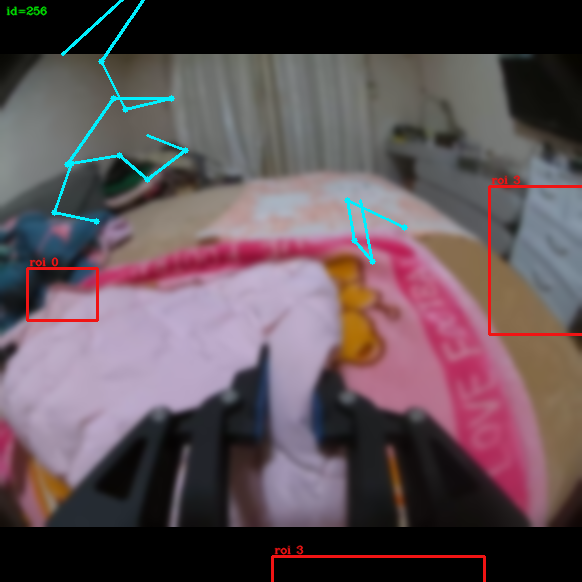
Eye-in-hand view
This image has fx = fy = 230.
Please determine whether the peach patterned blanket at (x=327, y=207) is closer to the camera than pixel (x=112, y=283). no
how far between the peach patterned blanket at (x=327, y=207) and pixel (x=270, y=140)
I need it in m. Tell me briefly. 1.82 meters
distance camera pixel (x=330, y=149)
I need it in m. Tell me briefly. It's roughly 2.08 meters from the lens.
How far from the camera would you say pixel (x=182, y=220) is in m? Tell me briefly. 0.83 meters or so.
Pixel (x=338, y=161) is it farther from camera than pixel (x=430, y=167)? yes
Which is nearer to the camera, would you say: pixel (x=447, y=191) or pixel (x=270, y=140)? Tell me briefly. The nearer one is pixel (x=447, y=191).
